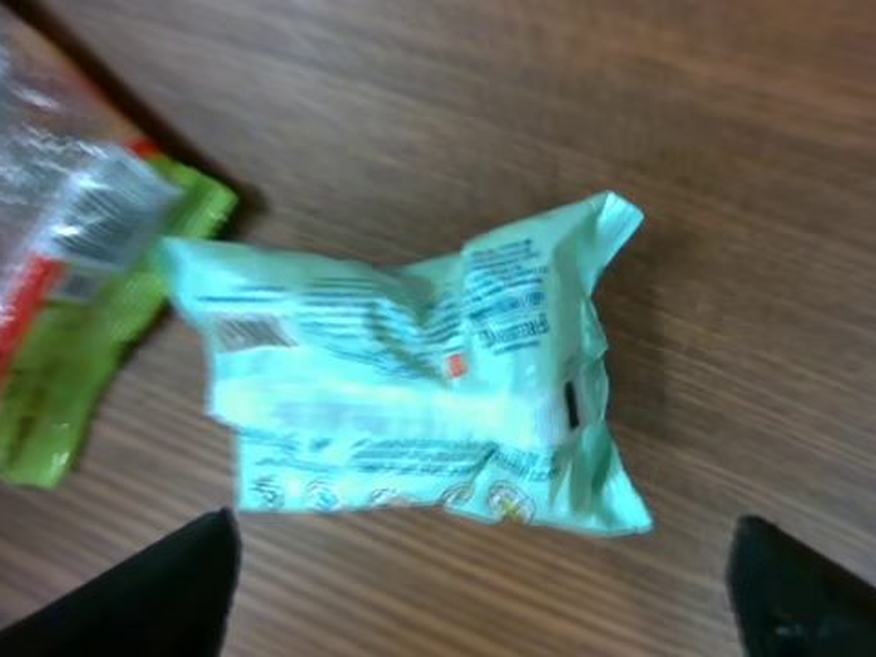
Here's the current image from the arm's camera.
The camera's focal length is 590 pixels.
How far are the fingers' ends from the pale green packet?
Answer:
about 0.044 meters
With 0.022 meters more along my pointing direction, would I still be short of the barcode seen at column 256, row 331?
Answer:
yes
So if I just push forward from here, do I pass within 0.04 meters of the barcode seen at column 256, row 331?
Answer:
no
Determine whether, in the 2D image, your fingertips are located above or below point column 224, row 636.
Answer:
above
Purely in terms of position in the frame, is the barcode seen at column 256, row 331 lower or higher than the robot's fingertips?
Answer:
higher
